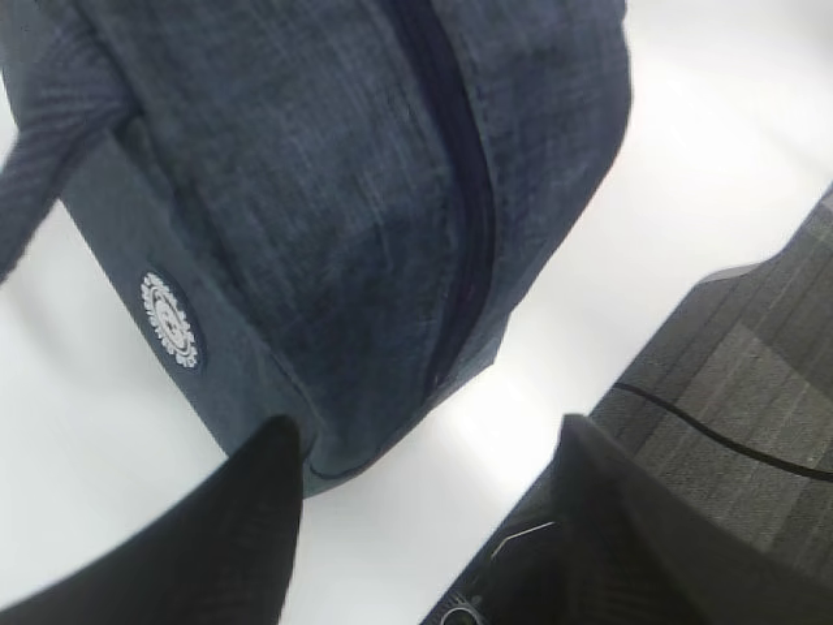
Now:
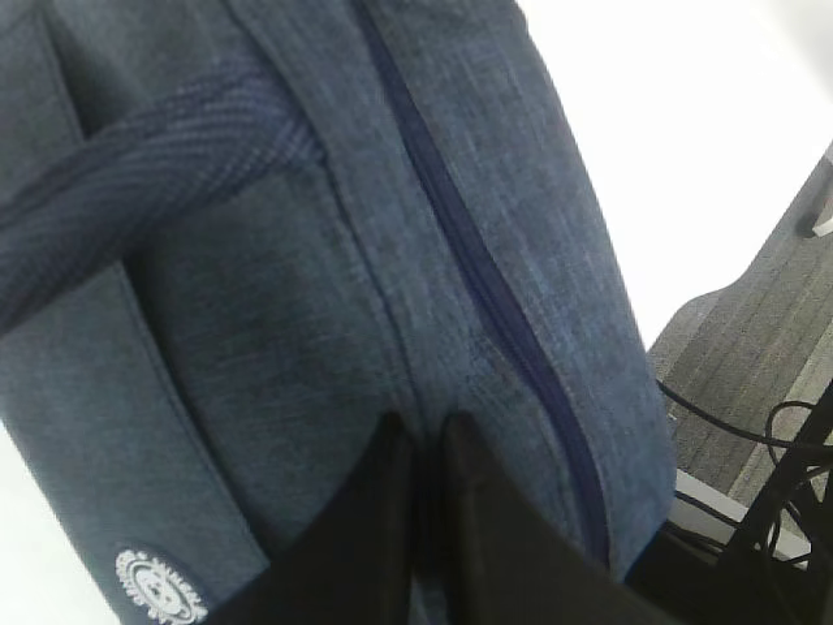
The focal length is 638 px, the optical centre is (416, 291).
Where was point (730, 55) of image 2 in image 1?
[766, 26]
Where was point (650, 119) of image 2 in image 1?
[671, 75]
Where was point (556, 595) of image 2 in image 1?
on the gripper
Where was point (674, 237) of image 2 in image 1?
[710, 193]
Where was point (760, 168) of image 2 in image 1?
[818, 133]
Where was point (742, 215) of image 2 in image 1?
[799, 179]
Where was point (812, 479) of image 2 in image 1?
out of view
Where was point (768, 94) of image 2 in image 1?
[818, 64]
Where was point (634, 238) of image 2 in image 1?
[657, 189]
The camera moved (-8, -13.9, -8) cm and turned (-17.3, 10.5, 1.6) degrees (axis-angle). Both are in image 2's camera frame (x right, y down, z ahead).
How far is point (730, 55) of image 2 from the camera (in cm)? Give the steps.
Match in image 1: (766, 26)
Lens distortion: small
Without the rotation = (766, 26) rotated by (17.3, -10.5, -1.6) degrees = (665, -213)
Parallax in y = -213 - 55 = -268 px
Pixels from centre = -213 - 291 = -504 px
Depth = (focal length * move down - pixels from centre * move ahead) / parallax = (638 * (-13.9) - (-504) * (-8)) / (-268) = (-8868.2 - 4032) / (-268) = -12900.2 / (-268) = 48.1 cm
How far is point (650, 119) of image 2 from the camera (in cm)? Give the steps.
Match in image 1: (671, 75)
Lens distortion: small
Without the rotation = (671, 75) rotated by (17.3, -10.5, -1.6) degrees = (563, -158)
Parallax in y = -158 - 119 = -277 px
Pixels from centre = -158 - 291 = -449 px
Depth = (focal length * move down - pixels from centre * move ahead) / parallax = (638 * (-13.9) - (-449) * (-8)) / (-277) = (-8868.2 - 3592) / (-277) = -12460.2 / (-277) = 45.0 cm
